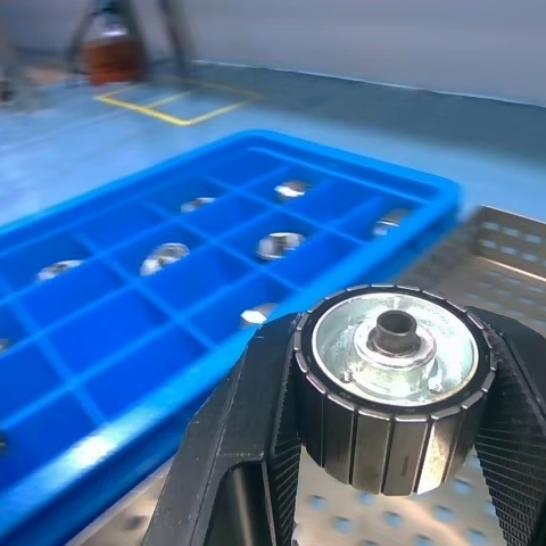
Tell me how wide the metal roller seen at column 395, row 364 is.
A. 6.4 cm
B. 3.1 cm
B
